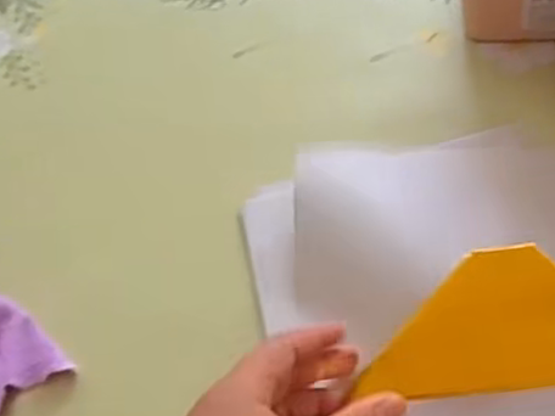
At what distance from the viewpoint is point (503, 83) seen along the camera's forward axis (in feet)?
1.928

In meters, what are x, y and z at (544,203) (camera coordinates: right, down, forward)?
(0.180, -0.001, 0.541)

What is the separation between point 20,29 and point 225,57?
0.562 feet

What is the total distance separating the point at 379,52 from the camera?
0.632 meters

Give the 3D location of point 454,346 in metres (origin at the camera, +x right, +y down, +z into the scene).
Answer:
(0.097, 0.076, 0.451)

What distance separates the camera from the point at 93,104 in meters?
0.664

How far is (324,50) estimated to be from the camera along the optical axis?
0.644 metres

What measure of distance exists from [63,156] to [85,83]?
6.3 cm

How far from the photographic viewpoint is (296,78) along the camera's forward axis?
0.645 metres

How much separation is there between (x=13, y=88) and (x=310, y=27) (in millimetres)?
221

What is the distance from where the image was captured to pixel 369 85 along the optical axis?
63.0cm

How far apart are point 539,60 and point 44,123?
0.362m

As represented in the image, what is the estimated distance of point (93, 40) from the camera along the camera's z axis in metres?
0.698

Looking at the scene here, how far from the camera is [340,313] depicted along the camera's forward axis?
53.7 centimetres

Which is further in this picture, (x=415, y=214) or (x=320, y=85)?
(x=320, y=85)

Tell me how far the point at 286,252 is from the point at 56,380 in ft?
0.475

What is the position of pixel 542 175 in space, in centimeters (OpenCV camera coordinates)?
(18.0, -2.0, 54.5)

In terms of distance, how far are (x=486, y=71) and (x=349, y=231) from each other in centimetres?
16.6

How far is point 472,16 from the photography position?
593mm
